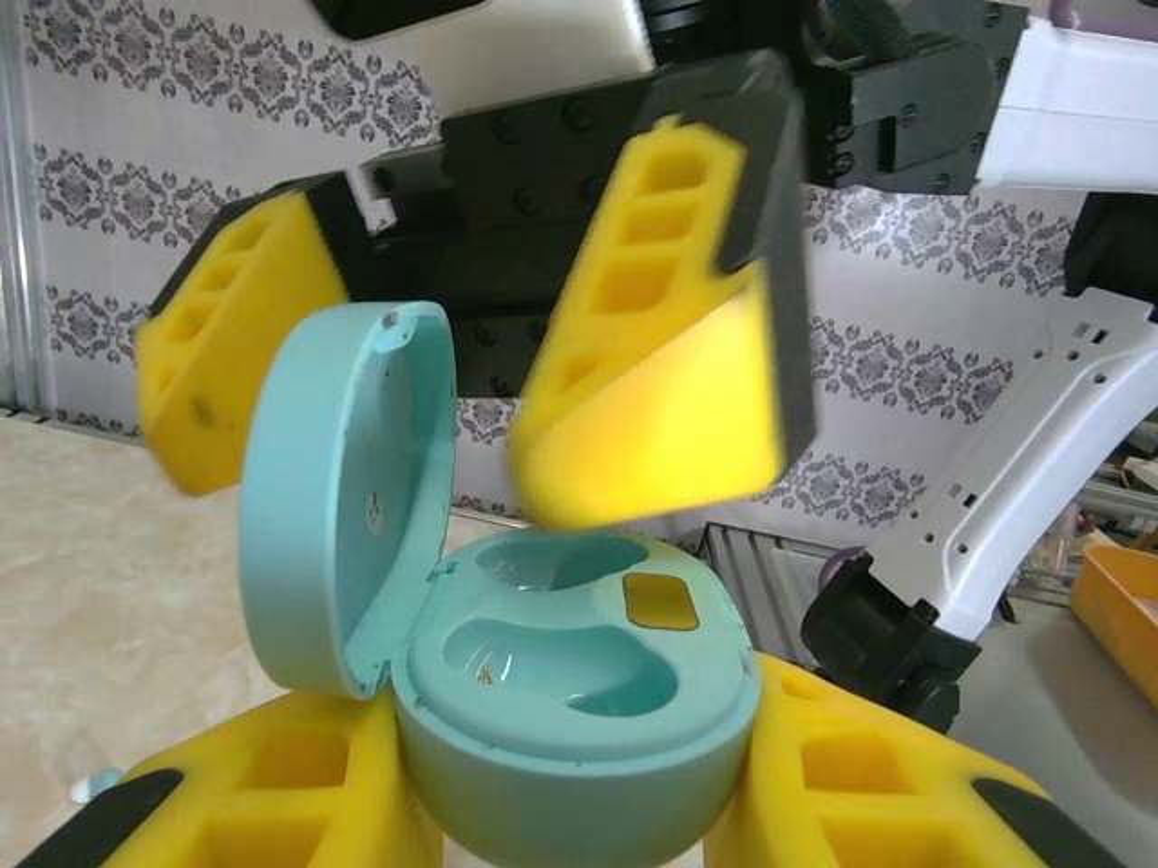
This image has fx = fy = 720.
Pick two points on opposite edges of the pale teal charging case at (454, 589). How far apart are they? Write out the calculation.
Real span: about 5.9 cm
Endpoints: (261, 401), (705, 832)
Span in pixels = sqrt((705 - 261)^2 + (832 - 401)^2) = 619 px
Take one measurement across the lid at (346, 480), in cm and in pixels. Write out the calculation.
Real span: about 3.8 cm
Endpoints: (325, 694), (364, 305)
Span in pixels = sqrt((364 - 325)^2 + (694 - 305)^2) = 391 px
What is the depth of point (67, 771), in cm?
36.6
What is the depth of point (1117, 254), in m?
0.364
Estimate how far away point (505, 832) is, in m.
0.066
